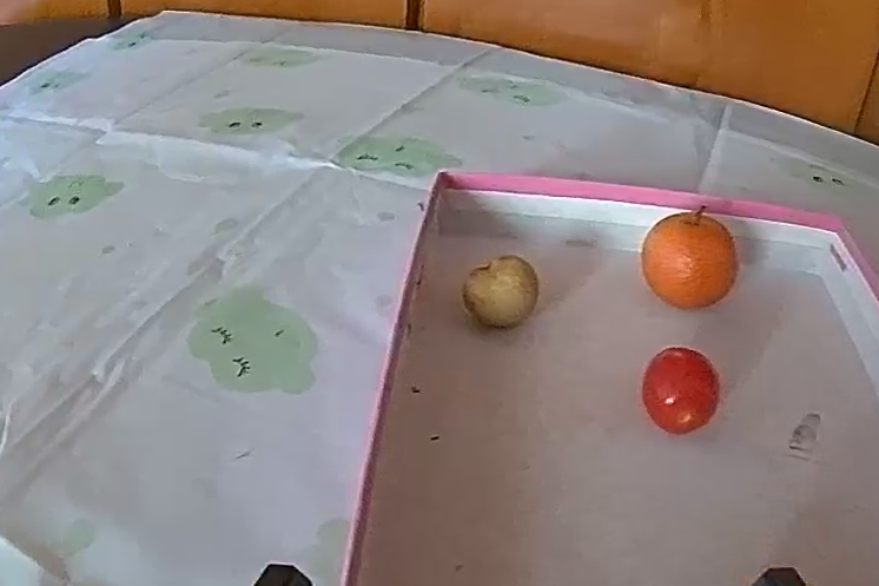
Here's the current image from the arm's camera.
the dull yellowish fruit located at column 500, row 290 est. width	1.1 inches.
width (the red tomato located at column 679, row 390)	1.0 inches.
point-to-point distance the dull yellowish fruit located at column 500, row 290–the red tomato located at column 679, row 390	2.9 inches.
